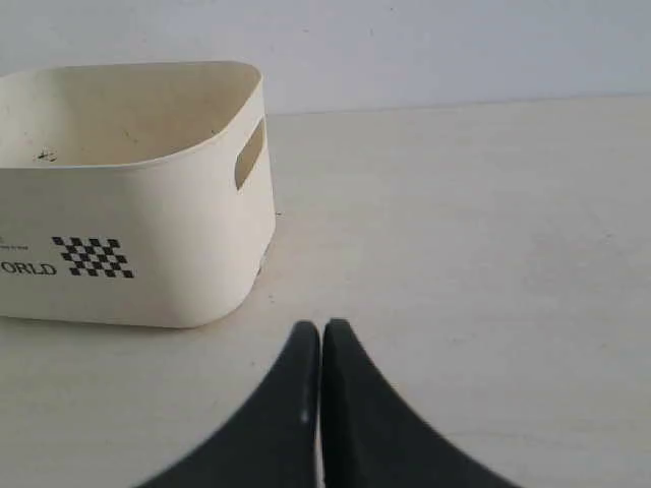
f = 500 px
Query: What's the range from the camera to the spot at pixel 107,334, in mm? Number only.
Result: 363
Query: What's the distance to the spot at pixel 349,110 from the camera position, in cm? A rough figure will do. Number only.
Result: 67
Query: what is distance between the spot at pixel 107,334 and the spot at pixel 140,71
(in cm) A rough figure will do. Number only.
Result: 22
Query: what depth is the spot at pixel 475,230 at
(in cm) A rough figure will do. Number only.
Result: 42
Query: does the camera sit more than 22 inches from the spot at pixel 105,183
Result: No.
